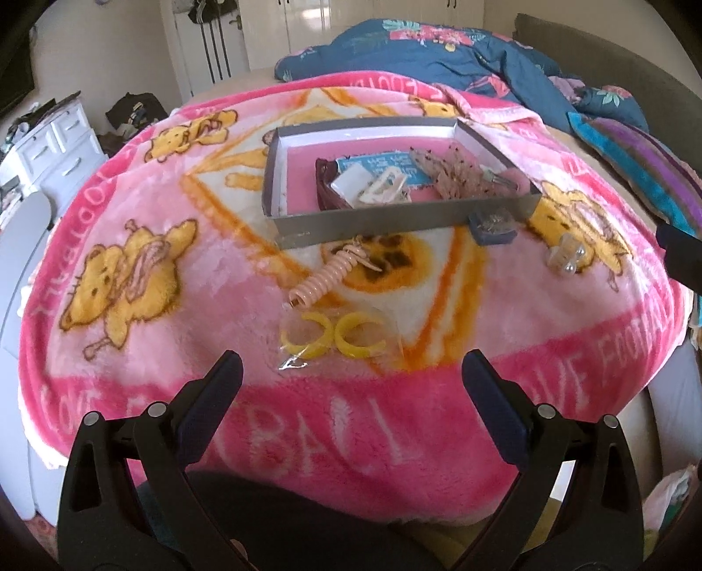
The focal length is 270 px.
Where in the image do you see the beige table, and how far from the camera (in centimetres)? I can't tell, because I don't see any beige table.
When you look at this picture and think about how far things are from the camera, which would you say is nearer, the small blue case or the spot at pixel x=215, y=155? It's the small blue case.
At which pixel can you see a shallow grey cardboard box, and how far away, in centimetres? x=373, y=222, 23.7 centimetres
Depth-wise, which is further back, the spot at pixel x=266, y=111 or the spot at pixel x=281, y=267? My answer is the spot at pixel x=266, y=111.
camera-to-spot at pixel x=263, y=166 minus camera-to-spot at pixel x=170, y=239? 7.6 centimetres more distance.
